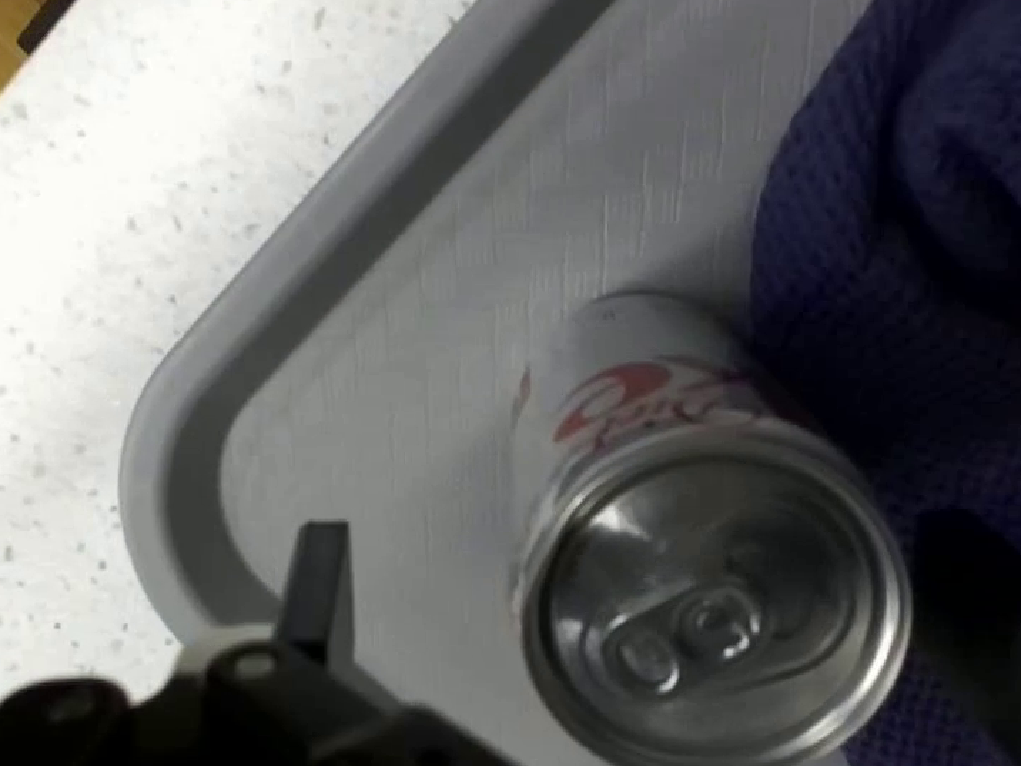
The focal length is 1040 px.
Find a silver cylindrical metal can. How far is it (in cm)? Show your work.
Location: (707, 585)
Edges: (536, 687), (813, 432)
Span in pixels = sqrt((813 - 536)^2 + (687 - 432)^2) = 377 px
True span ≈ 5.3 cm
Depth = focal length * true span / span in pixels = 1040 * 5.3 / 377 = 14.6 cm
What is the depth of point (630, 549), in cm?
14.5
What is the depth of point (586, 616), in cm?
14.8
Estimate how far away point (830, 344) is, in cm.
21.4
